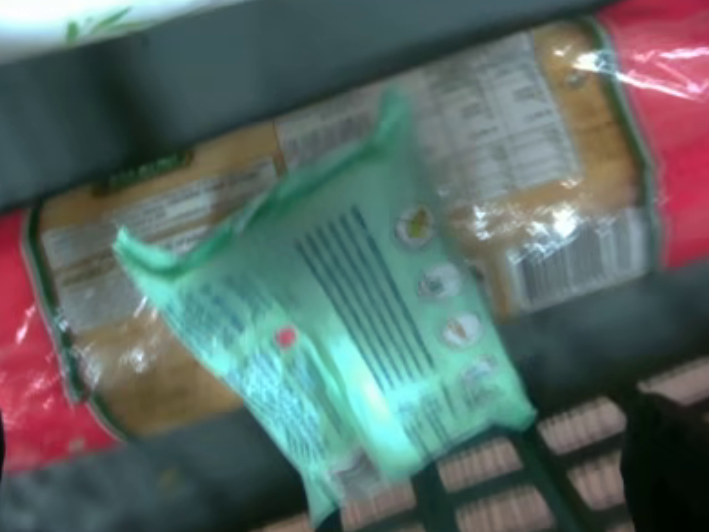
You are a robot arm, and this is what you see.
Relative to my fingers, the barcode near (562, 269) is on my right.
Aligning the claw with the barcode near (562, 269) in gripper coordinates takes 8.2 cm right and 2.4 cm down.
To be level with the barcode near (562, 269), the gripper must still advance 8.9 cm.
